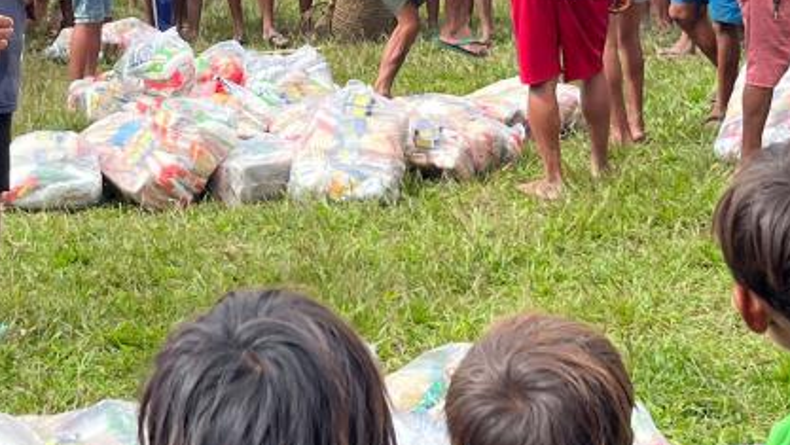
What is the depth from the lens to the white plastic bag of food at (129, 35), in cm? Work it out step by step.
Edges: (102, 43), (156, 29)
Actual size across the line of sight ≈ 35.3 cm
Size in pixels = sqrt((156 - 102)^2 + (43 - 29)^2) = 56 px
Focal length ≈ 1380 px
Distance from the camera = focal length * actual size / size in pixels = 1380 * 35.3 / 56 = 869.9 cm
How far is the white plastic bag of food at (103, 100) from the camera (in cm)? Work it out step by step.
Edges: (69, 109), (134, 81)
Actual size across the line of sight ≈ 36.9 cm
Size in pixels = sqrt((134 - 69)^2 + (109 - 81)^2) = 71 px
Distance from the camera = focal length * actual size / size in pixels = 1380 * 36.9 / 71 = 717.2 cm
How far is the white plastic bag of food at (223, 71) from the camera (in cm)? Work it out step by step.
Edges: (220, 42), (220, 93)
Actual size across the line of sight ≈ 28.4 cm
Size in pixels = 93 - 42 = 51 px
Distance from the camera = focal length * actual size / size in pixels = 1380 * 28.4 / 51 = 768.5 cm
